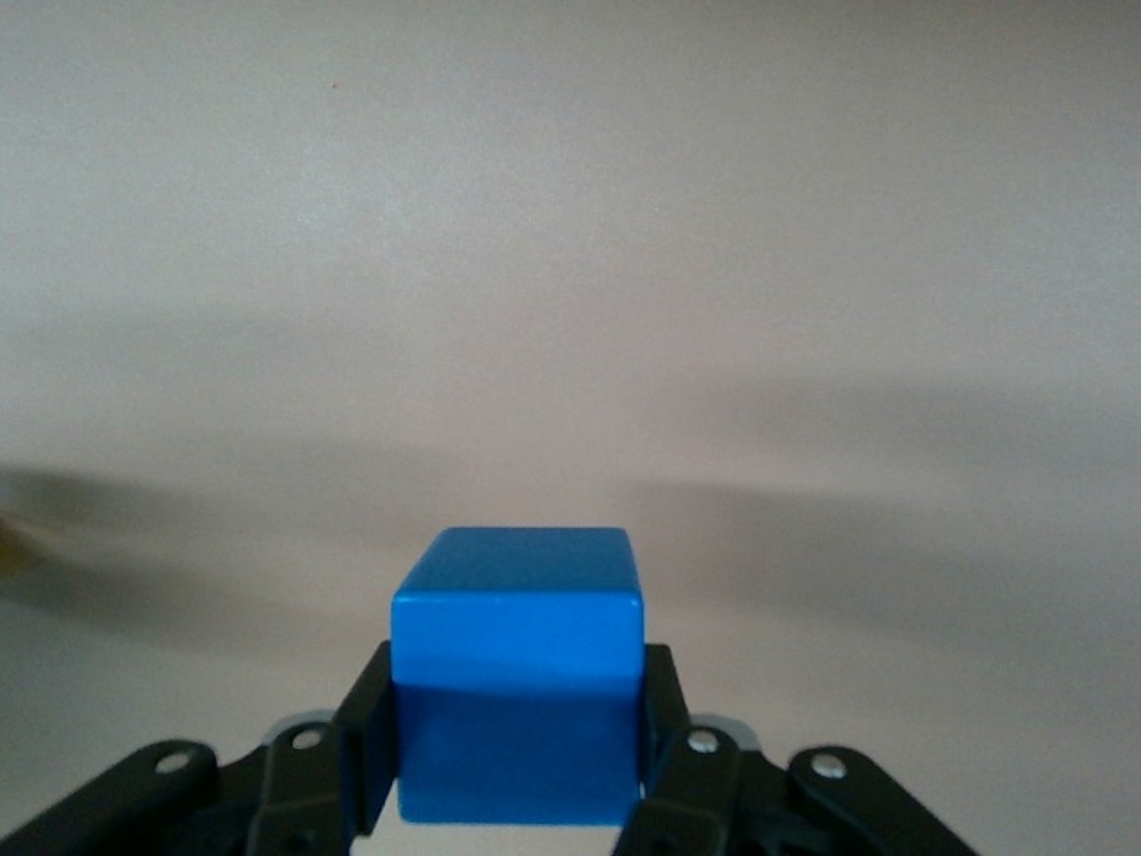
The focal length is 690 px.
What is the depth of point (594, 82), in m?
0.298
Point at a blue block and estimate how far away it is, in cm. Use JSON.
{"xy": [517, 623], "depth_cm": 13.1}
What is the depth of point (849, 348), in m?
0.305
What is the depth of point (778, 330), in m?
0.307
